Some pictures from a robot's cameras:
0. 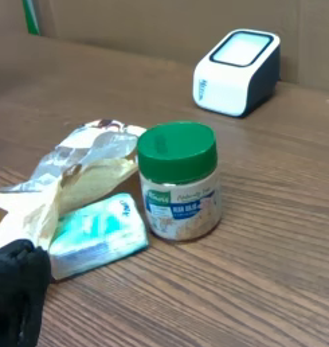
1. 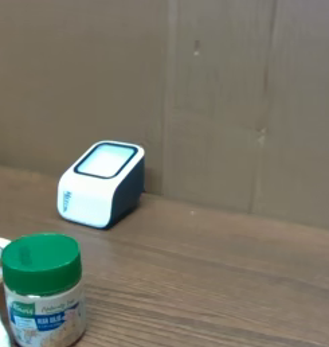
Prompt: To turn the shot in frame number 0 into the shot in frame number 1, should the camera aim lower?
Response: no

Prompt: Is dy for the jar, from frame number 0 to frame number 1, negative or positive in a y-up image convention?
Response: negative

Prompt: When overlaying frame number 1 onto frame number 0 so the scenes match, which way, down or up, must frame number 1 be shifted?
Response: up

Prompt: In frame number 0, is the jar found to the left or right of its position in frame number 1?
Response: right

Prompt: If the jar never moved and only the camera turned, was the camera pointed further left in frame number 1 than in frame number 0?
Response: no

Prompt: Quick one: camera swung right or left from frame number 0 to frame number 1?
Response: right

